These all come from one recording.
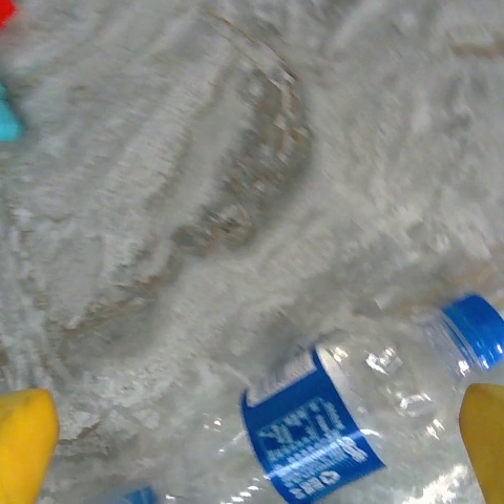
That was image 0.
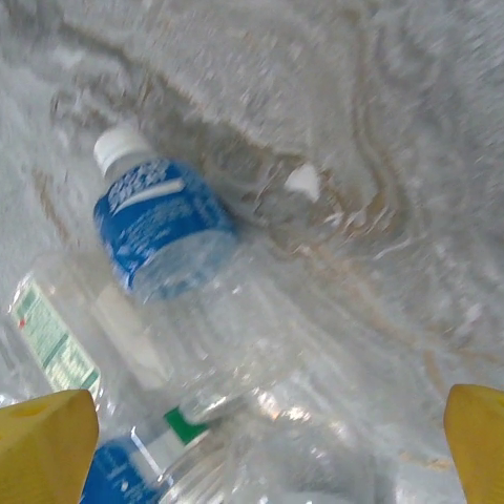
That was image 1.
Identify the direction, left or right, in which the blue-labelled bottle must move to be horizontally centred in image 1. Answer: right
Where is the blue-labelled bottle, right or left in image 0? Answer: right
